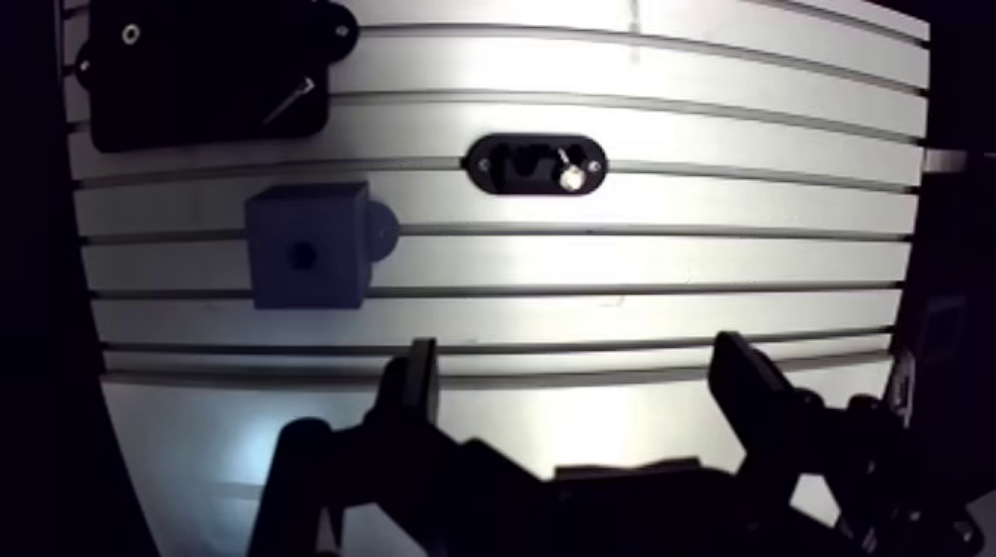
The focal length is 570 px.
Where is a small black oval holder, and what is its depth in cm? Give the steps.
Pixel: (504, 160)
Edge pixels: (461, 164), (608, 164)
Size in the image = 608 - 461 = 147 px
True size ≈ 10.9 cm
Depth = focal length · true size / size in the image = 570 · 10.9 / 147 = 42.3 cm
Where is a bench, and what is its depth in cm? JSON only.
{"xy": [669, 282], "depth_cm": 45.6}
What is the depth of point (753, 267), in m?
0.46
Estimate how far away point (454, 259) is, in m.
0.44
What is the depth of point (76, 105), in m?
0.37
